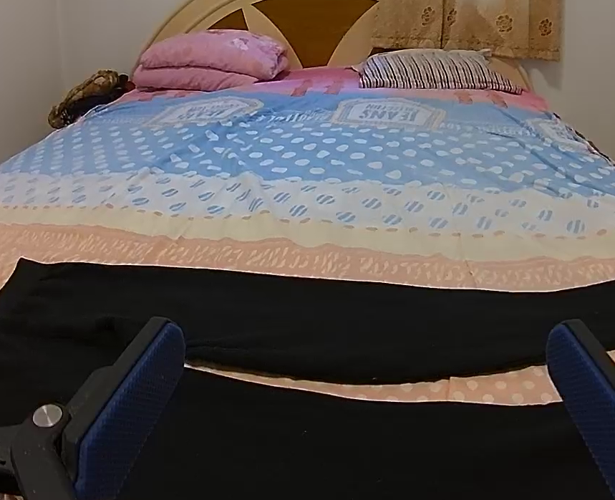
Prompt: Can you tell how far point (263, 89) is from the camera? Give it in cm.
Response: It's 147 cm away.

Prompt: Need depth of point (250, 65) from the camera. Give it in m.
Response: It's roughly 1.55 m from the lens.

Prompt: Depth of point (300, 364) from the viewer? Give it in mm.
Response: Looks like 373 mm.

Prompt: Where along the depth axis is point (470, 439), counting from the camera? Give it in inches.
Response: About 11 in from the camera.

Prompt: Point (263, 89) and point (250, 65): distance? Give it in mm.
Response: Looks like 159 mm.

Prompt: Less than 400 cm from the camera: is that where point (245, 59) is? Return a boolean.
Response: True

